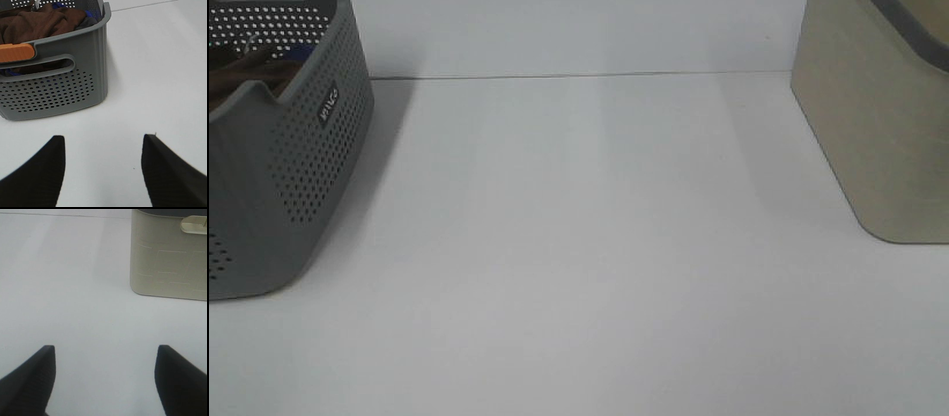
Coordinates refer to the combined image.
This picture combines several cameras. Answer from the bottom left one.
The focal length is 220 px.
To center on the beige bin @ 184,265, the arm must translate right.
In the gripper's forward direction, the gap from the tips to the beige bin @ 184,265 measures 28.8 cm.
